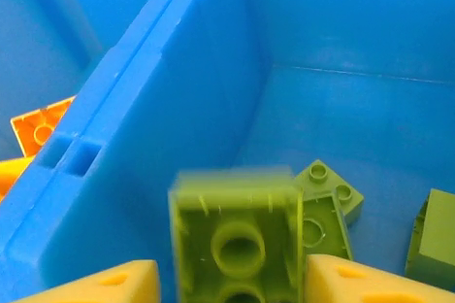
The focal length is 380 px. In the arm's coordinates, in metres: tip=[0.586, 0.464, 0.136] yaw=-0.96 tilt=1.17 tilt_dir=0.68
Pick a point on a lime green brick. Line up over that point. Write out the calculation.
Lime green brick: at (236, 260)
Spot straight below the gripper: (231, 275)
Offset right in the image ≈ 0.002 m
Offset up in the image ≈ 0.002 m
Image right, in the arm's axes = (cos(yaw), sin(yaw)) = (cos(-0.96), sin(-0.96)) = (0.574, -0.819)
Image up, in the arm's axes = (-sin(yaw), cos(yaw)) = (0.819, 0.574)
Move = offset right × image right + offset up × image up = 0.002 × (0.574, -0.819) + 0.002 × (0.819, 0.574) = (0.003, 0.000) m
Target = tip + move = (0.586, 0.464) + (0.003, 0.000) = (0.589, 0.464) m
Length of the move = √(0.003² + 0.000²) = 0.003 m
Lined up to begin with (within 0.02 m)? 0.003 < 0.02, so yes
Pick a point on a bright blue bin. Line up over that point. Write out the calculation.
Bright blue bin: at (140, 52)
Spot straight below the gripper: (231, 275)
Offset right in the image ≈ -0.029 m
Offset up in the image ≈ 0.077 m
Image right, in the arm's axes = (cos(yaw), sin(yaw)) = (cos(-0.96), sin(-0.96)) = (0.574, -0.819)
Image up, in the arm's axes = (-sin(yaw), cos(yaw)) = (0.819, 0.574)
Move = offset right × image right + offset up × image up = -0.029 × (0.574, -0.819) + 0.077 × (0.819, 0.574) = (0.046, 0.068) m
Target = tip + move = (0.586, 0.464) + (0.046, 0.068) = (0.632, 0.532) m
Length of the move = √(0.046² + 0.068²) = 0.082 m
Lined up to begin with (within 0.02 m)? 0.082 ≥ 0.02, so no
